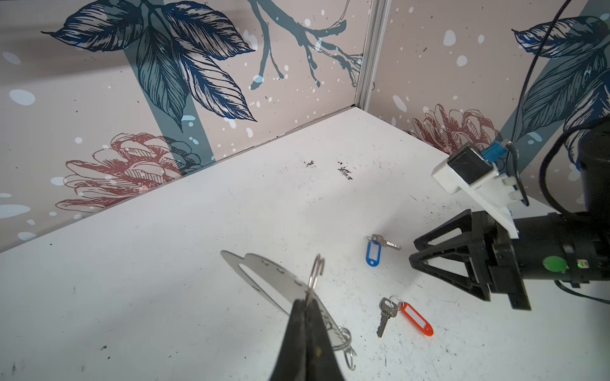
Q1. How far is pixel 175,227 located from pixel 144,139 in inches?
A1. Straight line: 7.8 inches.

Q2. I'd like to know which is nearer the camera: pixel 88,155 or pixel 459,317.
A2. It's pixel 459,317.

Q3. Find the depth of pixel 112,123. In inches, please.
A3. Roughly 16.3 inches.

Q4. is pixel 175,227 closer than 30 inches to the camera
A4. yep

